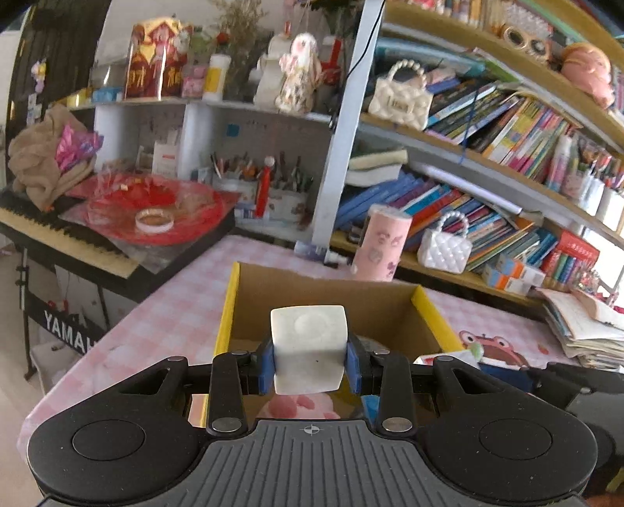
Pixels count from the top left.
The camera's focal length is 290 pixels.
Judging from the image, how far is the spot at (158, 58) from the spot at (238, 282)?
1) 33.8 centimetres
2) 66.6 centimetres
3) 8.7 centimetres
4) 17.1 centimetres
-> 2
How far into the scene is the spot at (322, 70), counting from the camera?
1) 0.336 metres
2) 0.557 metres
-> 2
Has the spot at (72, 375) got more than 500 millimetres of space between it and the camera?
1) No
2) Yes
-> 1
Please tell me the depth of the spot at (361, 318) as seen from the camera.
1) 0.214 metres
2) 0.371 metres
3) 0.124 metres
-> 2
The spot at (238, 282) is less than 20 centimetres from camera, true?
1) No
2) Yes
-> 1
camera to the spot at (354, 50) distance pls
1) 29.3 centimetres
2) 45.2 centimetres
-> 2
